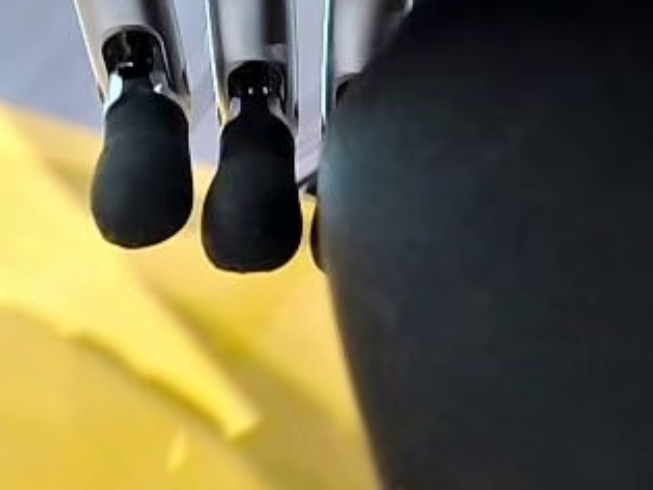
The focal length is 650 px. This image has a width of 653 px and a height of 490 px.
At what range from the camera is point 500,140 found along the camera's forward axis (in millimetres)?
58

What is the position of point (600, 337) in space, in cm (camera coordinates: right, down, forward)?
(2.1, 0.7, 5.1)

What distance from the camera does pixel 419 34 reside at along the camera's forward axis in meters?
0.068

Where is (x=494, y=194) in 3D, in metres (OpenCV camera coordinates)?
(0.015, -0.005, 0.058)

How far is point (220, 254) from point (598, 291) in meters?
0.079

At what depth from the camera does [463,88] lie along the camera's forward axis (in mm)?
62

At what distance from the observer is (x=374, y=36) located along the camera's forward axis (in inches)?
4.90

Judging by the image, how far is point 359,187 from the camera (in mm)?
69

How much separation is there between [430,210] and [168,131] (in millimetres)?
77

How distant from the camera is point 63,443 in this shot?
0.177 metres

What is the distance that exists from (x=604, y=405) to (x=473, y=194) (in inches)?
0.80

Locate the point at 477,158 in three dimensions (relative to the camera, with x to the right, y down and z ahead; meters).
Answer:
(0.014, -0.008, 0.060)

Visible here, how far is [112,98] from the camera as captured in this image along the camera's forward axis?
0.127 m

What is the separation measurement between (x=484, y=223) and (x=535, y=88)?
0.041 feet

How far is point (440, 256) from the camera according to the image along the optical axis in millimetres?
61

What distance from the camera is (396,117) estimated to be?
0.219 feet
